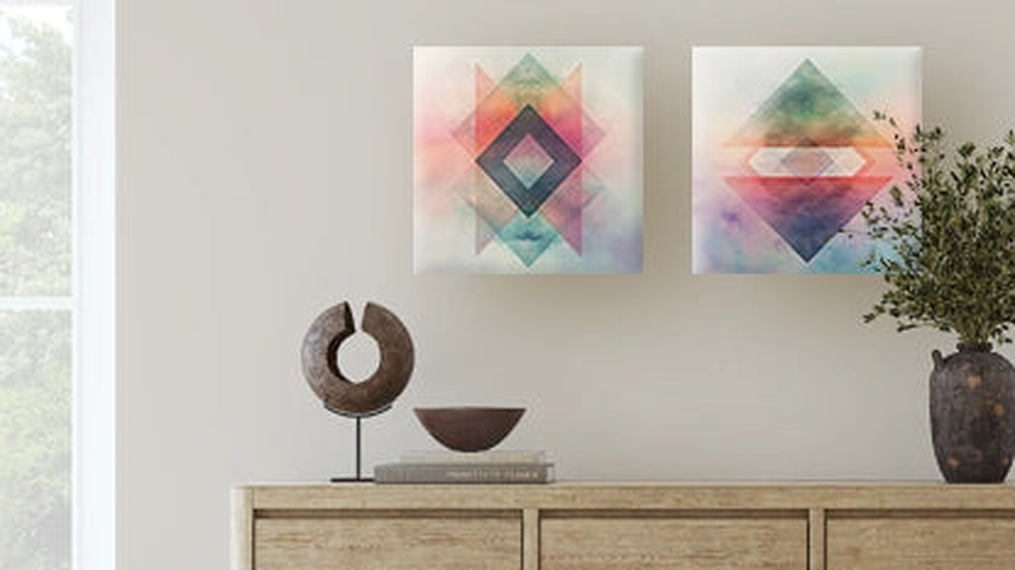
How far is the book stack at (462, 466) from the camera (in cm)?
353.9
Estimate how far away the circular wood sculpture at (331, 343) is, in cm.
362.9
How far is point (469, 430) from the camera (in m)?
3.63
